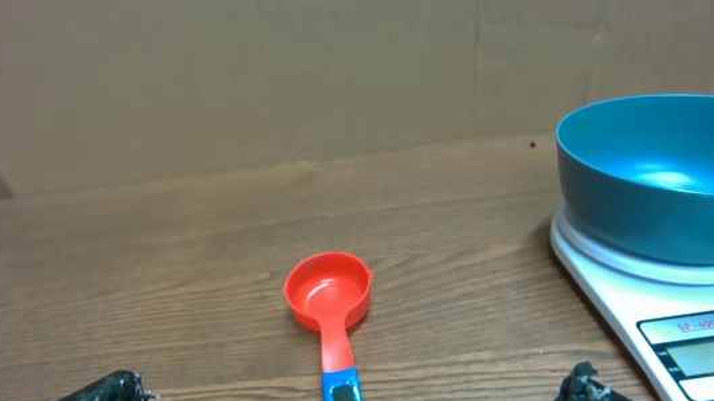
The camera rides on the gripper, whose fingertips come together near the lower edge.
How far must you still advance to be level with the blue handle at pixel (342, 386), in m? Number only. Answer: 0.12
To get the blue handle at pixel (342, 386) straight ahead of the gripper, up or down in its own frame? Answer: down
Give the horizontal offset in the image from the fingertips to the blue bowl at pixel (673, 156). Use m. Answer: right by 0.26
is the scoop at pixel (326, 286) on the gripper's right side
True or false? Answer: False.
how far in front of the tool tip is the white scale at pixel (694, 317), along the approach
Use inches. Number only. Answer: 6
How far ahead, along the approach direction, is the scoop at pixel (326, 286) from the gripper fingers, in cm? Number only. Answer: 22
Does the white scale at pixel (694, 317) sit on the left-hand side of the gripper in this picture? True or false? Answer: False.
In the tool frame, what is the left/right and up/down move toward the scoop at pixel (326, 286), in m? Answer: left by 0.02, down by 0.11
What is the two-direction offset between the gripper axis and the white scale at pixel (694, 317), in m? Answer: right by 0.21, down by 0.09
